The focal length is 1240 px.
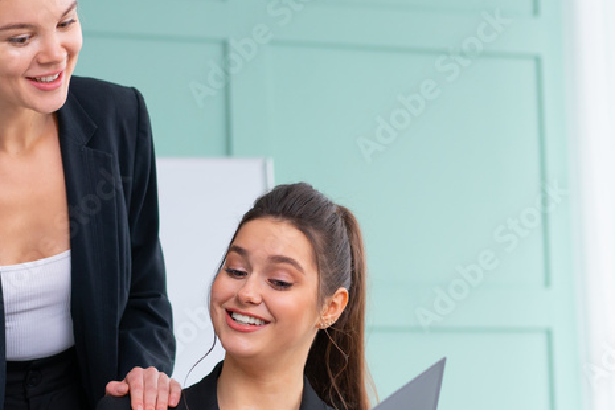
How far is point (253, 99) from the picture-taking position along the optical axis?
386cm

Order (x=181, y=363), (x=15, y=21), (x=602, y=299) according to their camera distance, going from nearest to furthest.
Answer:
(x=15, y=21) → (x=181, y=363) → (x=602, y=299)

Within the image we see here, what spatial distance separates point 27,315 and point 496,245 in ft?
8.45

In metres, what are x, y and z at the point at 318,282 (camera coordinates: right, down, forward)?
(0.01, 0.11, 1.71)

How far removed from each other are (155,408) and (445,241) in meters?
2.51

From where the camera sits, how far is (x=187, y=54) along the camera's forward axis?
12.5 feet

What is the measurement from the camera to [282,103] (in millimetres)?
3901

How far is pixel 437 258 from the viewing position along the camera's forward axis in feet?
13.0

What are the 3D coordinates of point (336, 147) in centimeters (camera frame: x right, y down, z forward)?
(9, -18, 393)

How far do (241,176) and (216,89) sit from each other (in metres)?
0.57

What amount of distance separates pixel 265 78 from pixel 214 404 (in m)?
2.36

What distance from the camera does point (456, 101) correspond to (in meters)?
4.07

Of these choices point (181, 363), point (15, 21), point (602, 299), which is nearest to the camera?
point (15, 21)

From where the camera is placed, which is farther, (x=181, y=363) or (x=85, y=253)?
(x=181, y=363)

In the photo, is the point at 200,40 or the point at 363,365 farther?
the point at 200,40

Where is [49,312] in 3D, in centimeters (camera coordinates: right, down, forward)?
(-34, 14, 165)

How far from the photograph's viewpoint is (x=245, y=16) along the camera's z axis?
12.8ft

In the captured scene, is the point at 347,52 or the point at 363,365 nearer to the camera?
the point at 363,365

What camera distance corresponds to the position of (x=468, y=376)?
3.91 metres

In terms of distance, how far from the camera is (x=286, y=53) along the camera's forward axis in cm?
393

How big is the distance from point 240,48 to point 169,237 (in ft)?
2.71

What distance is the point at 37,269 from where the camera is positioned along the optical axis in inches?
64.4

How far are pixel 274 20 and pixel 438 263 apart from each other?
3.04 ft
